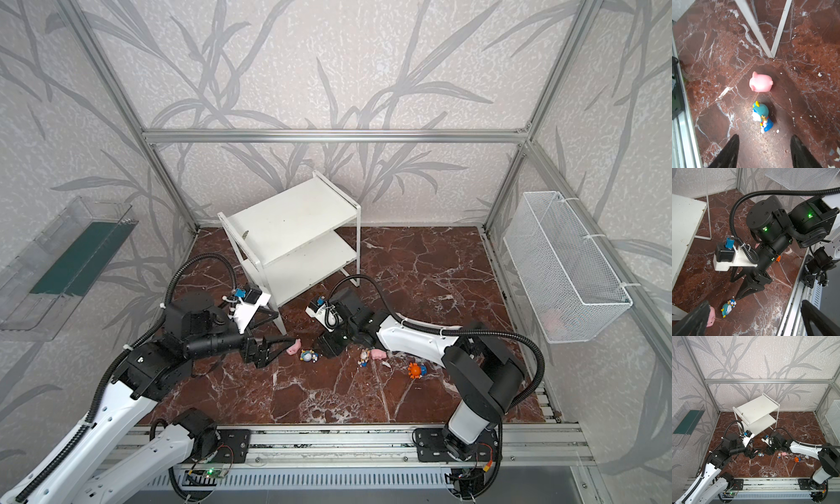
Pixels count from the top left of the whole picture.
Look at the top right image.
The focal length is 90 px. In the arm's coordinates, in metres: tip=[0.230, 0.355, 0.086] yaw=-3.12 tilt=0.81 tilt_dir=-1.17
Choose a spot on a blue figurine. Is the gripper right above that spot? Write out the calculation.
Blue figurine: at (762, 116)
Going straight down, the gripper lands at: (778, 127)
Gap right in the image ≈ -0.020 m
Gap up in the image ≈ 0.018 m
Image right, in the arm's axes = (cos(yaw), sin(yaw)) = (cos(-3.12), sin(-3.12)) = (-1.000, -0.022)
Image up, in the arm's axes = (-sin(yaw), cos(yaw)) = (0.022, -1.000)
Move = gap right · image right + gap up · image up = -0.020 · (-1.000, -0.022) + 0.018 · (0.022, -1.000) = (0.020, -0.018) m
Goal = tip + move = (0.230, 0.355) + (0.020, -0.018) = (0.250, 0.337) m
Distance to move = √(0.020² + (-0.018)²) = 0.027 m
Lined up (within 0.02 m)? 0.027 ≥ 0.02, so no
